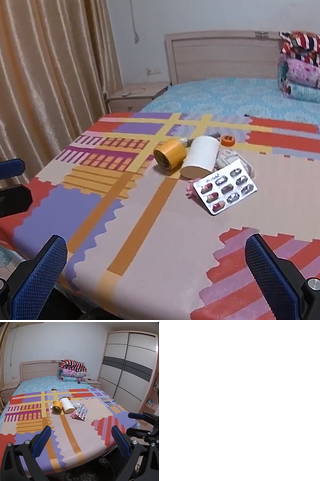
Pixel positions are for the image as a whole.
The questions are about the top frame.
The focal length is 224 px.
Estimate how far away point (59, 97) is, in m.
1.533
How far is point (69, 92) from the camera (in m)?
1.634
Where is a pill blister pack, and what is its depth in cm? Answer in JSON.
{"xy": [225, 188], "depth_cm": 33.3}
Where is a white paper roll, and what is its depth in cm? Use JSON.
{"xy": [202, 156], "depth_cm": 38.3}
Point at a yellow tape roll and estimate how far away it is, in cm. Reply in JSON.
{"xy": [169, 155], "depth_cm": 38.7}
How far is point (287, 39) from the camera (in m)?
1.165
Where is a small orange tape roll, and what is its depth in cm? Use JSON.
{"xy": [228, 141], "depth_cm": 43.9}
